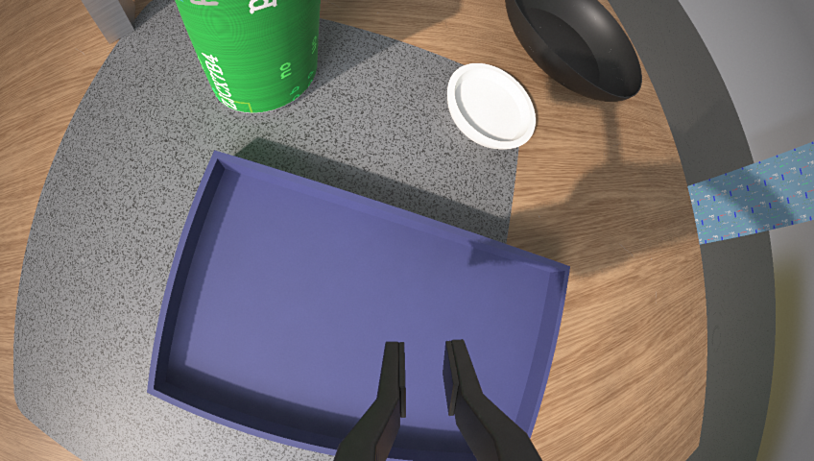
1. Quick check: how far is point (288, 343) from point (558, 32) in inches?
14.2in.
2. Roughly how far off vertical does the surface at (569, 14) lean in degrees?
48 degrees.
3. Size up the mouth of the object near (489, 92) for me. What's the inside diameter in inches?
2.5in.
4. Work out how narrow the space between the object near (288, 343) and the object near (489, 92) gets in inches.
2.6in.
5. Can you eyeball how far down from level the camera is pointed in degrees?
72 degrees.
